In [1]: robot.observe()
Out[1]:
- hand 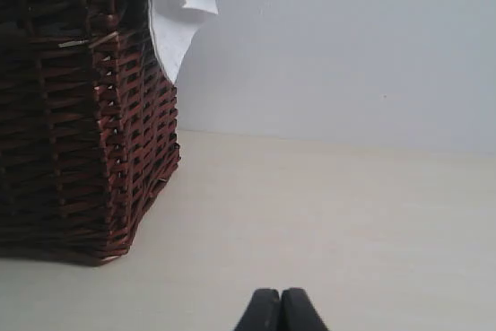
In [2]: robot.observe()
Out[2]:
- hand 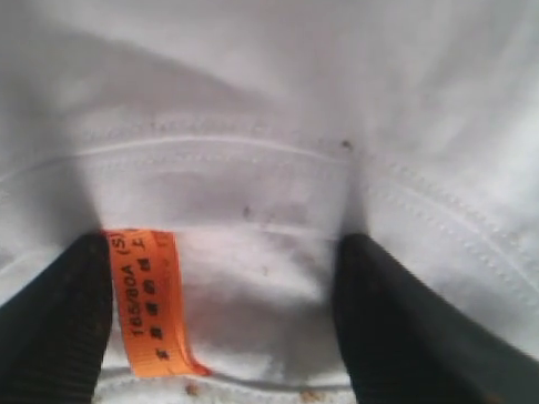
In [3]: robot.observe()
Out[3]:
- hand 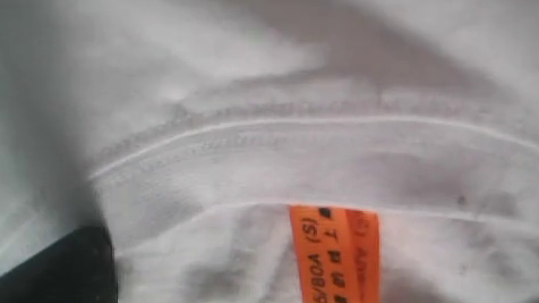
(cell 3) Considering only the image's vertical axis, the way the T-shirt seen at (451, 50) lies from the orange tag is up.
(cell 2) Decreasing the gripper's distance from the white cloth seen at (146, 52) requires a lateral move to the left.
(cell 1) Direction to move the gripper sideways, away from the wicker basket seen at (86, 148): right.
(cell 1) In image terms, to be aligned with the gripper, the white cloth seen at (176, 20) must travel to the right.
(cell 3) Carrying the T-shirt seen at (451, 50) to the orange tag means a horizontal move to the left in the frame.
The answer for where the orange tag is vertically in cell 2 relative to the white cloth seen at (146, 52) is down.
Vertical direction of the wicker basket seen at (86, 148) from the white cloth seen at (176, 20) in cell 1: down
